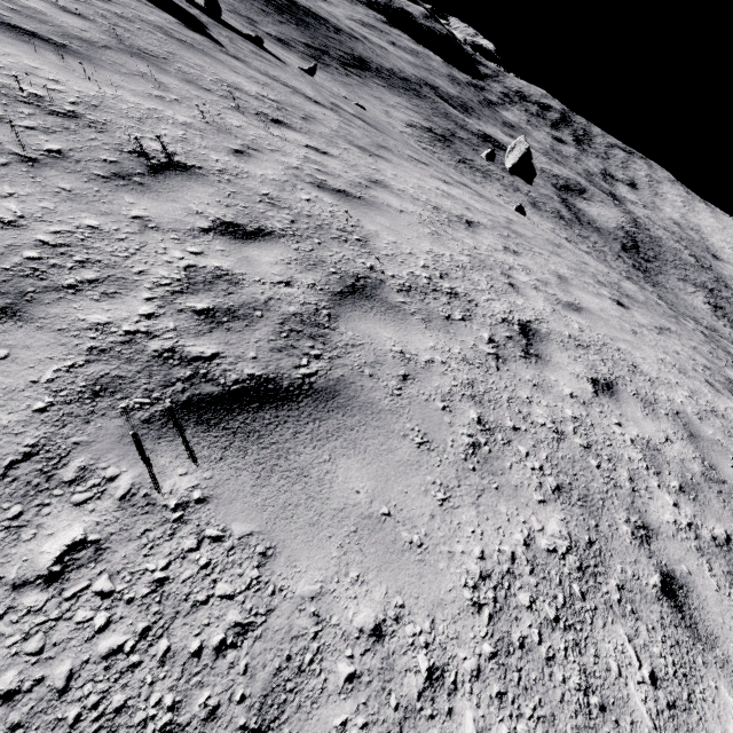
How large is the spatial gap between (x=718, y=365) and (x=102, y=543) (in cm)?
1135

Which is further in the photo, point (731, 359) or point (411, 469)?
point (731, 359)

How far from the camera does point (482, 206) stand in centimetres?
1017

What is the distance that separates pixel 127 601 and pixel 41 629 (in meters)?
0.22

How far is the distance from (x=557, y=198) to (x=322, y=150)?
74630mm

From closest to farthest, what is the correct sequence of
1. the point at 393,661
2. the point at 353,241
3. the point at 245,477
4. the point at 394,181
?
1. the point at 393,661
2. the point at 245,477
3. the point at 353,241
4. the point at 394,181

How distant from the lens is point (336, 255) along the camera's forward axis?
3.70 metres

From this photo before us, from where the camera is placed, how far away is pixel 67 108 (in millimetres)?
3443

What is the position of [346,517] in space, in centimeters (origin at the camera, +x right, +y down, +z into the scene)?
(-10, 72, 176)

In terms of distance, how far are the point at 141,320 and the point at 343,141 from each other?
751cm

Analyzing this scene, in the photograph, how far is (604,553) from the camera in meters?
2.27

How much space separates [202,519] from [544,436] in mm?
2528

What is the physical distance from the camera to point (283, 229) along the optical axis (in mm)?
3625

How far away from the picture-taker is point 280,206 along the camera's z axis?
3.92m

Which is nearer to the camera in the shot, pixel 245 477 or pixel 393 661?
pixel 393 661

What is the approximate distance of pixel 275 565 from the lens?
149 cm

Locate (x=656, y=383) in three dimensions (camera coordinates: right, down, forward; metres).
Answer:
(3.88, 0.22, 4.90)

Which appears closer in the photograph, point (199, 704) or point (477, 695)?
point (199, 704)

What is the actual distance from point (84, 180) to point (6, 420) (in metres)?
2.27

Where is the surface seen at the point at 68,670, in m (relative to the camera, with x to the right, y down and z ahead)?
(-0.88, 0.89, 1.08)

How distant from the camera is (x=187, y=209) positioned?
3166 millimetres

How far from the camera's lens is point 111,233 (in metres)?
2.56

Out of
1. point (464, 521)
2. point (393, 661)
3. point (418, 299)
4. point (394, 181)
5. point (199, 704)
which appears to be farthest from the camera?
point (394, 181)
